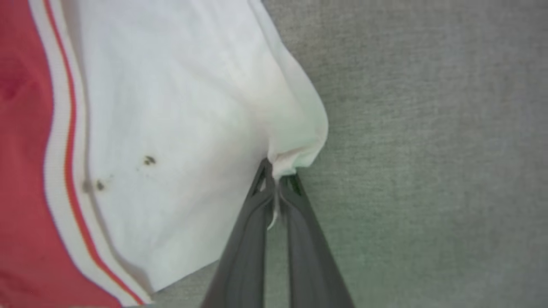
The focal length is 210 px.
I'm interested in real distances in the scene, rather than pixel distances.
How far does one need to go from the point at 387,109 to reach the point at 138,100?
0.341 feet

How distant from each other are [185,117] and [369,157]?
80mm

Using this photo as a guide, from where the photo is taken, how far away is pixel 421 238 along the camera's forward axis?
9.7cm

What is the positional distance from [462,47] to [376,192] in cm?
6.8

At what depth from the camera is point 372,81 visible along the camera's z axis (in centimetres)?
8.5

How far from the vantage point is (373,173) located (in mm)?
92

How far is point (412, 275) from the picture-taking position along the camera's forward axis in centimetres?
10.1

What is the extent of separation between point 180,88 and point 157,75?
1.1 cm

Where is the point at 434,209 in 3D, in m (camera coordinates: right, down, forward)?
(0.074, 0.027, 0.094)

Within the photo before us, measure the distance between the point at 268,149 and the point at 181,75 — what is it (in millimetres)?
46

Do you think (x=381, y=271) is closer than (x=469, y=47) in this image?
No

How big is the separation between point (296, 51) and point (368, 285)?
0.116 metres

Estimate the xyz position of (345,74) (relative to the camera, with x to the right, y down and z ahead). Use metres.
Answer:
(0.029, -0.031, 0.085)

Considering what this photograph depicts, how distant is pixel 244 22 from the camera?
3.10 inches

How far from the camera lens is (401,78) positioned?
0.276ft

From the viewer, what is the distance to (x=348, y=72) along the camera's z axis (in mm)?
84

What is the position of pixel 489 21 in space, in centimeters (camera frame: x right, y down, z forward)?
(8.7, -5.3, 7.9)

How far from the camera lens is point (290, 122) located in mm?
84

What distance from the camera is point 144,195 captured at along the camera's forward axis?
3.81 inches
